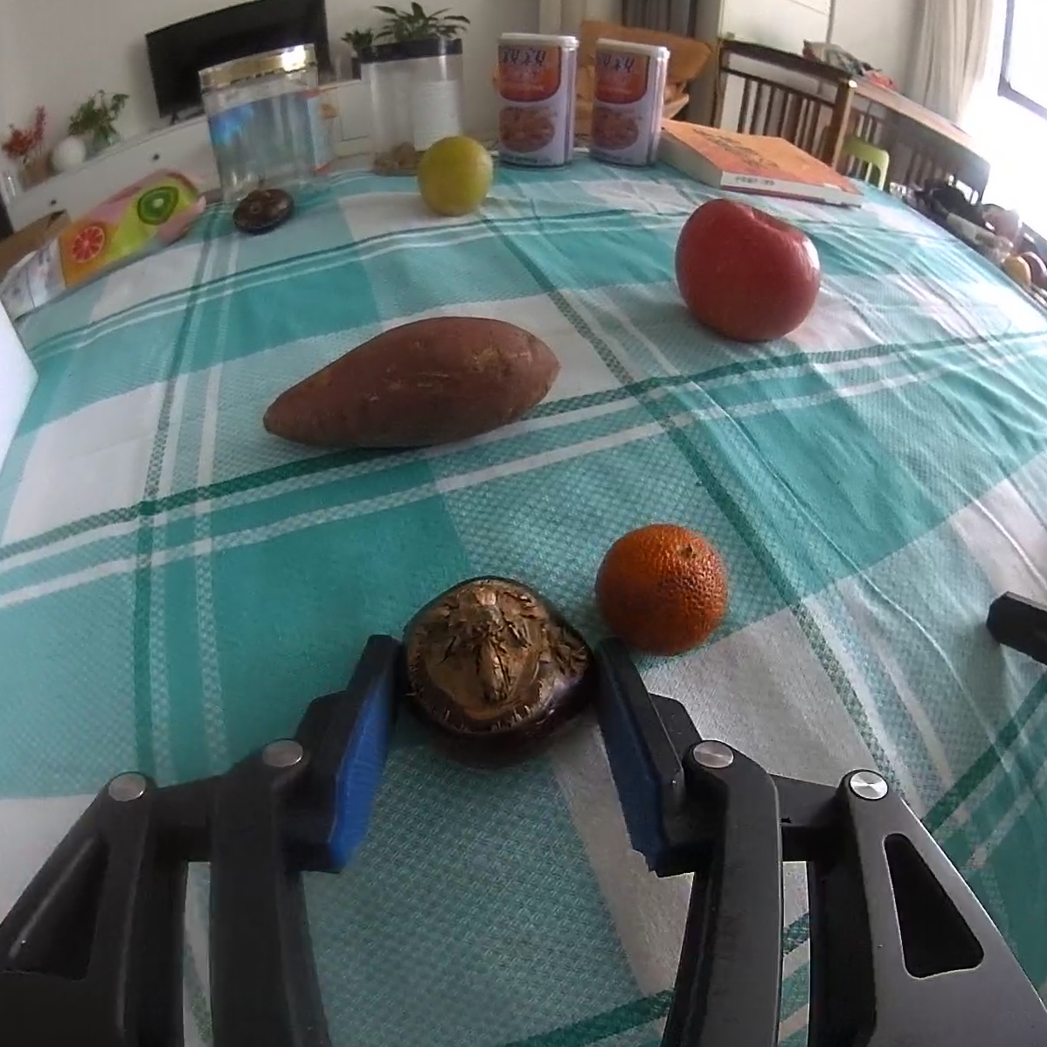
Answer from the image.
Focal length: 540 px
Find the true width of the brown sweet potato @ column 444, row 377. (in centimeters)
3.6 centimeters.

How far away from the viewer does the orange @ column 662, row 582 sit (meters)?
0.114 meters.

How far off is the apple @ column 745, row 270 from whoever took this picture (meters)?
0.186 meters.

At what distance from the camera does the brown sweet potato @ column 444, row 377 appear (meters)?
0.149 meters.

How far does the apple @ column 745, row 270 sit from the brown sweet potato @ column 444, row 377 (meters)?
0.135 meters.

